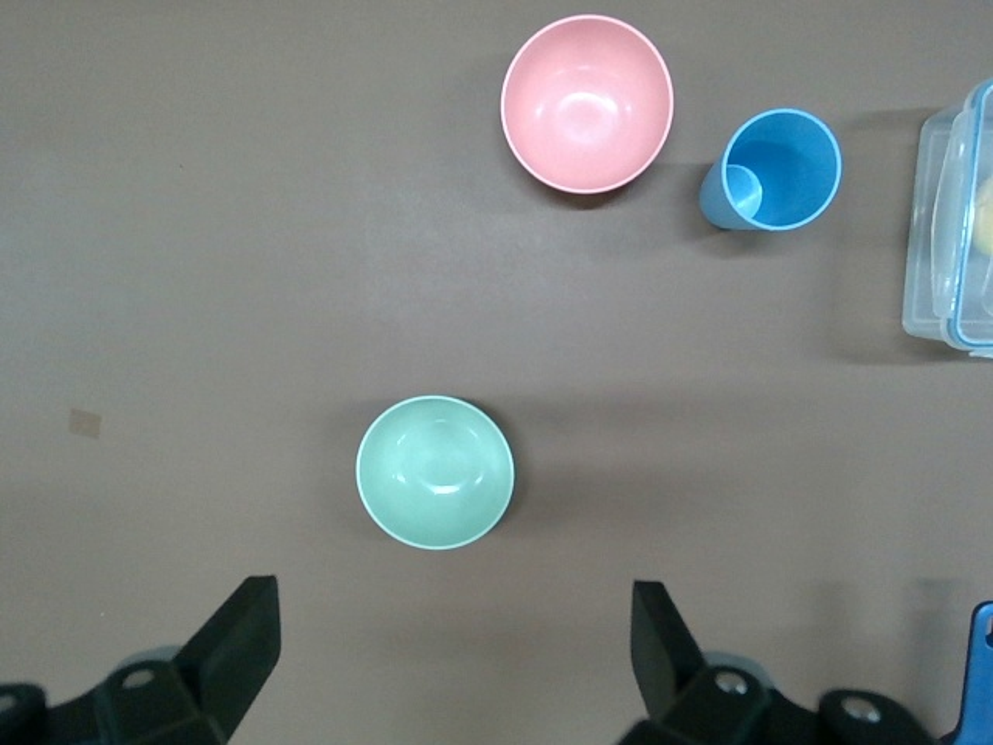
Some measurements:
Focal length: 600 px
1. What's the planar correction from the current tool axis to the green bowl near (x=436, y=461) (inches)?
1.8 in to the left, 2.6 in down
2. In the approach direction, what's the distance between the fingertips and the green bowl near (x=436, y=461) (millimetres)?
390 mm
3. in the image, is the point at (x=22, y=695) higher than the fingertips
no
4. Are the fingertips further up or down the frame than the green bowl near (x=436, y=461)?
down
